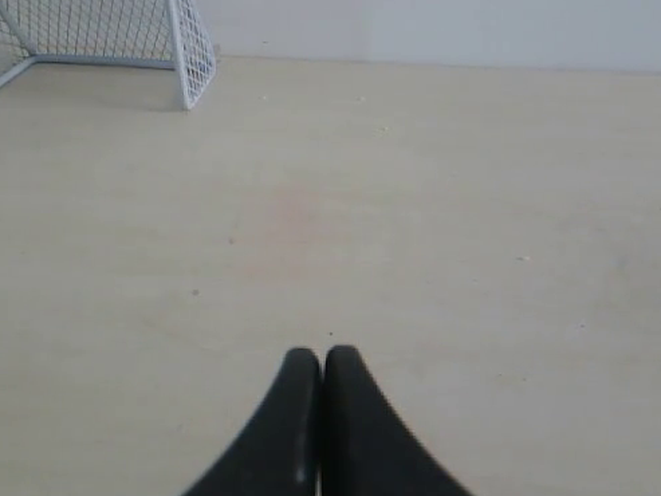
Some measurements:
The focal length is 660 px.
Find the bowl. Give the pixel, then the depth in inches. This image doesn't seem to have a bowl in it.
For the log: distance between the spot at pixel (152,255) and the spot at pixel (361,308)? 5.7 inches
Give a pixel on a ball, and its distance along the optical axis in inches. No ball in view, so I can't say.
I want to know how far the goal seen at (77,18) is from the camera. 26.0 inches
